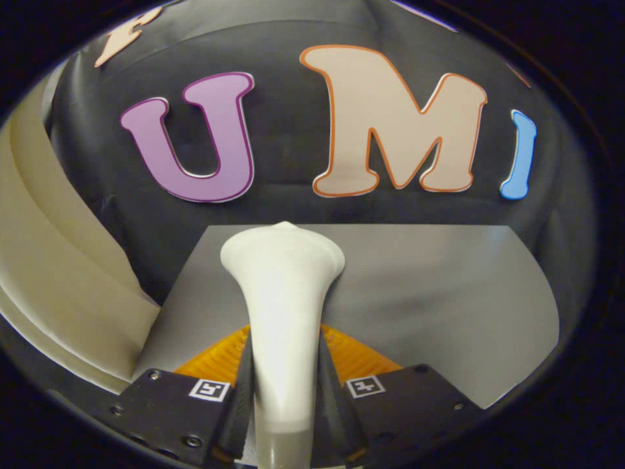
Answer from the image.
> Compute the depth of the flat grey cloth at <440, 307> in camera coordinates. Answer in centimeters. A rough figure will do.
14 centimeters
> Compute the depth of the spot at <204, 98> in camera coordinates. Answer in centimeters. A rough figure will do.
25 centimeters
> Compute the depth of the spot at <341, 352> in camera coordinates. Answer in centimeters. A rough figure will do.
10 centimeters
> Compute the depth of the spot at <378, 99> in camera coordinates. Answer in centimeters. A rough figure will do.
26 centimeters
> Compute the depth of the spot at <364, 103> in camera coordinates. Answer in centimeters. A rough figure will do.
27 centimeters
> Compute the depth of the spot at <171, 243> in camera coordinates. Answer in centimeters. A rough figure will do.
50 centimeters
